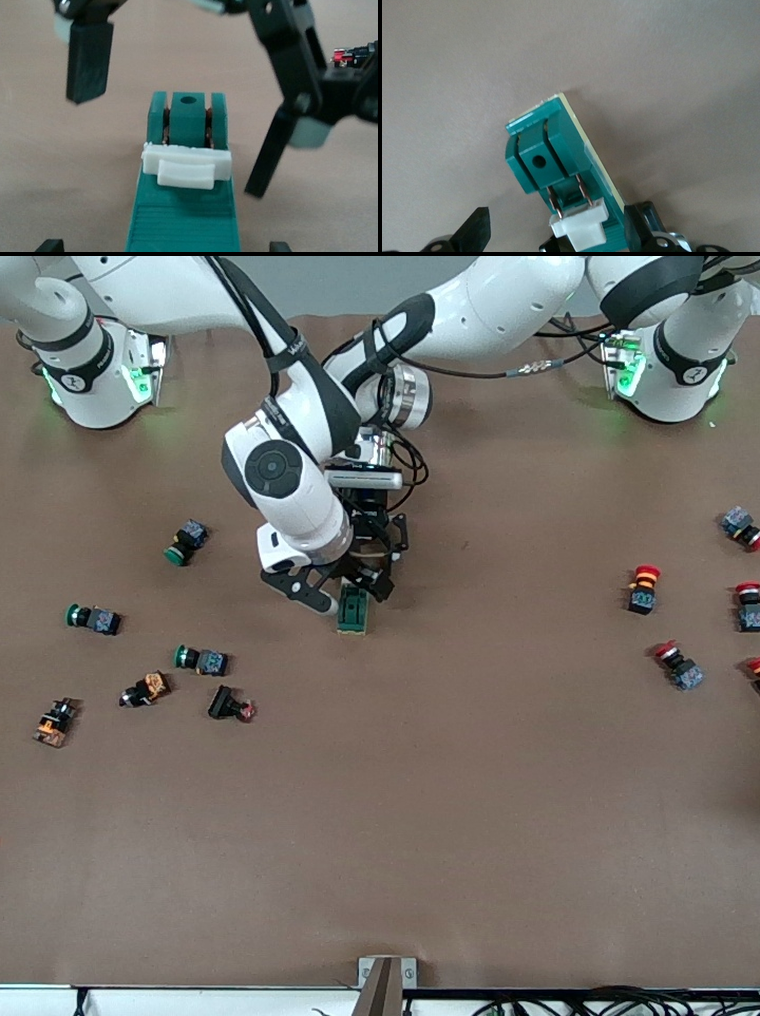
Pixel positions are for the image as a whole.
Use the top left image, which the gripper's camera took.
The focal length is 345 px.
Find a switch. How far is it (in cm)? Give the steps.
Location: (184, 220)
Opposite edges: (135, 200), (234, 200)
Size in the image = 234 - 135 = 99 px
Real size: about 4.2 cm
Distance = focal length * real size / size in the image = 345 * 4.2 / 99 = 14.6 cm
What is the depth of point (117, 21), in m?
0.50
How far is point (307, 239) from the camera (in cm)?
16.9
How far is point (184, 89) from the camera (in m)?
0.32
